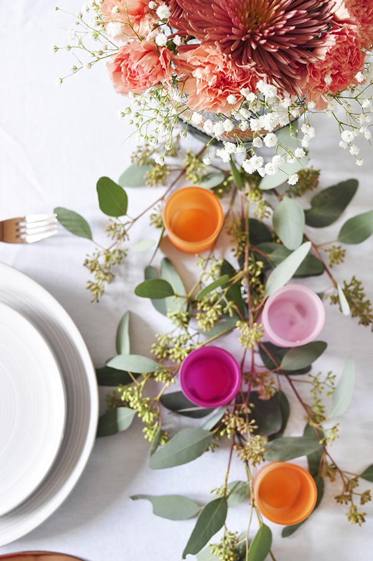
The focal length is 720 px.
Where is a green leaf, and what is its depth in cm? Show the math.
Pixel: (171, 506)
Edges: (131, 497), (199, 511)
Apparent size = sqrt((199 - 131)**2 + (511 - 497)**2) = 69 px
Actual size ~ 6.4 cm
Depth = focal length * actual size / apparent size = 720 * 6.4 / 69 = 66.8 cm
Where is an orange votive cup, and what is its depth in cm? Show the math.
Pixel: (193, 218)
Edges: (191, 253), (194, 187)
Apparent size = sqrt((194 - 191)**2 + (253 - 187)**2) = 66 px
Actual size ~ 6.4 cm
Depth = focal length * actual size / apparent size = 720 * 6.4 / 66 = 69.8 cm
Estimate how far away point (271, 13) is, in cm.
47.5
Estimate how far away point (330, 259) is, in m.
0.686
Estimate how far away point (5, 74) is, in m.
0.706
